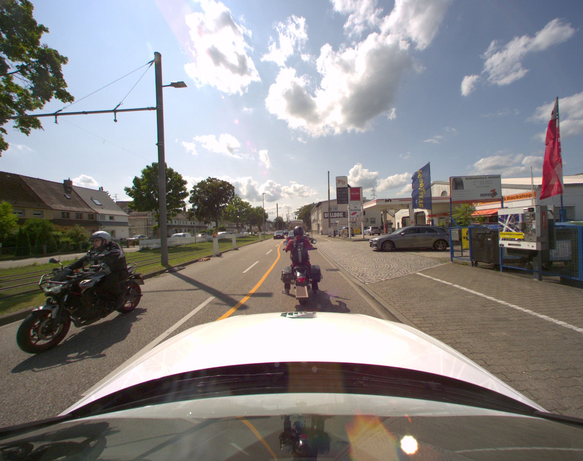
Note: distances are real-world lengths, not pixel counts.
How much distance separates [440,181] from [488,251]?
1287 inches

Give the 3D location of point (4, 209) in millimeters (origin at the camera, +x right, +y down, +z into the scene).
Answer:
(-28714, -1964, 21492)

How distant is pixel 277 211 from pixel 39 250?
176 feet

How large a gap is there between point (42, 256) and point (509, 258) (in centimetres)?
3229

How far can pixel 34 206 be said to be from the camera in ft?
92.2

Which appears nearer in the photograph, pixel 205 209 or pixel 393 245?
pixel 393 245

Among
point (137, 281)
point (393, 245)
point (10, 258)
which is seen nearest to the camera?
point (137, 281)

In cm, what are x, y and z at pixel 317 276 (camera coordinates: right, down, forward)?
(43, 95, 442)

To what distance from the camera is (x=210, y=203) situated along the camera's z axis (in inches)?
1561

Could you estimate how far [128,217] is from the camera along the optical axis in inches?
1830

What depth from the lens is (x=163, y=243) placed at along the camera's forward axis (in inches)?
407

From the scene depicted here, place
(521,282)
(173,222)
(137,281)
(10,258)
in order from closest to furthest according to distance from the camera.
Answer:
(137,281)
(521,282)
(10,258)
(173,222)

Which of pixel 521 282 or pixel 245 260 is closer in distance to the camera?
pixel 521 282

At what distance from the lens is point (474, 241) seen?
727cm

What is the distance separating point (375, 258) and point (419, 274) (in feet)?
11.0

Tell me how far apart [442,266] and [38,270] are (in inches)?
726

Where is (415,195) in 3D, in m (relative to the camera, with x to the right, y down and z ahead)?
(9.33, -2.55, 16.98)

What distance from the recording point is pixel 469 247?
730cm

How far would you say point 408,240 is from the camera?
12.3 metres

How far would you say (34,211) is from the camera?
27.9 metres

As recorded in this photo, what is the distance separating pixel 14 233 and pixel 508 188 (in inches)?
2002

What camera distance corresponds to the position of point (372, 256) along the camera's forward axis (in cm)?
1062

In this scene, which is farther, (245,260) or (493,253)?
(245,260)
